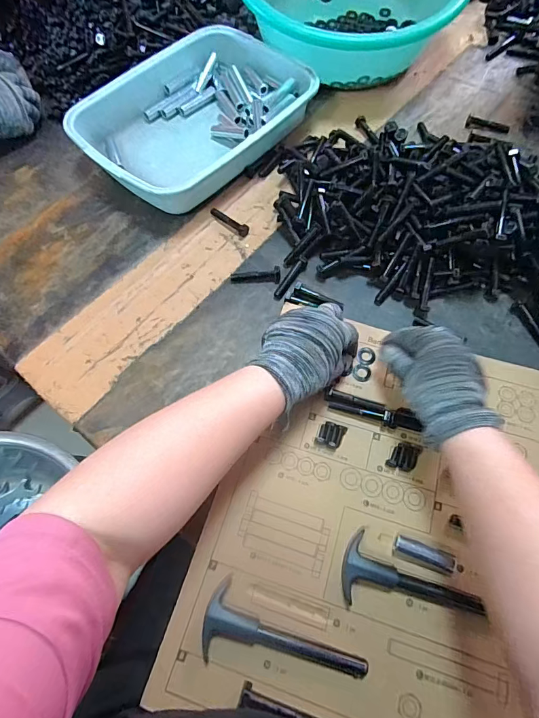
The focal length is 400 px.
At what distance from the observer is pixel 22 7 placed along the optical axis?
72.6 cm

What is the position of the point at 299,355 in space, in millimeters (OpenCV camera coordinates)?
(25, -3, 344)

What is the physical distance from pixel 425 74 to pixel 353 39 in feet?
0.497

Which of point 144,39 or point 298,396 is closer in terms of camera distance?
point 298,396

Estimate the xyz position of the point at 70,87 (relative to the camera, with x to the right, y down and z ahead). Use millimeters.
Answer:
(-334, -455, 670)

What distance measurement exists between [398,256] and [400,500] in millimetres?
270

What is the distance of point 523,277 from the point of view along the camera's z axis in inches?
18.07

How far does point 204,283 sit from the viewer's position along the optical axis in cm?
49.5

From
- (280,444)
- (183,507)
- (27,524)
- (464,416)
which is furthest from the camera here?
(280,444)

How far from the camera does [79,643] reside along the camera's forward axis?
0.202 meters

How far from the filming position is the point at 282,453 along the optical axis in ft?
1.270

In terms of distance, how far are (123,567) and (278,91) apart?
63.9 centimetres

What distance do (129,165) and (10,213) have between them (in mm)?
178

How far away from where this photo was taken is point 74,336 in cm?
47.1

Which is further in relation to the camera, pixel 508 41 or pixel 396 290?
pixel 508 41

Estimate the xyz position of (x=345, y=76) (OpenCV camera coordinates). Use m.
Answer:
(0.116, -0.433, 0.613)

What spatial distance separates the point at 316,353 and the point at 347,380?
0.088 meters

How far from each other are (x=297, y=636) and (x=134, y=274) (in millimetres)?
425

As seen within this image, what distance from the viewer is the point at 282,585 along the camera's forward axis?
0.342 m

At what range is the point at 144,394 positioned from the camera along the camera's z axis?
437 millimetres

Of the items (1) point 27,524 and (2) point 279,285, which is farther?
(2) point 279,285

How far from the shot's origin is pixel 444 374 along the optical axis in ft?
1.082

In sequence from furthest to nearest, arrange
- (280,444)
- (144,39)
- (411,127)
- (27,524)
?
(144,39)
(411,127)
(280,444)
(27,524)
